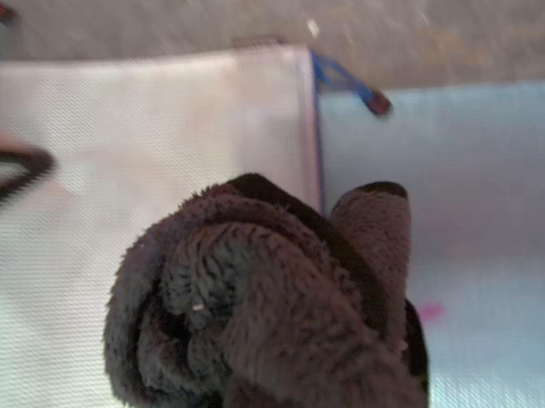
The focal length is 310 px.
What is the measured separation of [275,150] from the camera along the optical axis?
0.732ft

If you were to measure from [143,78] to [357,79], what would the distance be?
161 millimetres

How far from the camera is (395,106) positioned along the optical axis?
22.5cm

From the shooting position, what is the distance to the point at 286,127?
0.23m

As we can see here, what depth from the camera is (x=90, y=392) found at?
198 mm

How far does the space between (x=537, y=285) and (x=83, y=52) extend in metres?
0.36

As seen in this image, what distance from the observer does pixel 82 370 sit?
20.1cm

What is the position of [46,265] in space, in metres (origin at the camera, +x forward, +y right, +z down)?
(0.214, -0.158, 0.040)

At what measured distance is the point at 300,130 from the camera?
0.738 ft

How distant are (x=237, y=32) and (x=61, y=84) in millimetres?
142

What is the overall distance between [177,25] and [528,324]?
315mm

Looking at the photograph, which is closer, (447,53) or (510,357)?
(510,357)

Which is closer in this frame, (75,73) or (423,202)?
(423,202)

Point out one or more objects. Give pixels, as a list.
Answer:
- dark fluffy cloth (261, 305)

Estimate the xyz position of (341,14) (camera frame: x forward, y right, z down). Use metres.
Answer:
(0.238, 0.052, -0.134)

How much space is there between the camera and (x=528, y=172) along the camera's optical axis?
0.703 feet

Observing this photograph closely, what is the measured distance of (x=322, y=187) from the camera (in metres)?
0.22
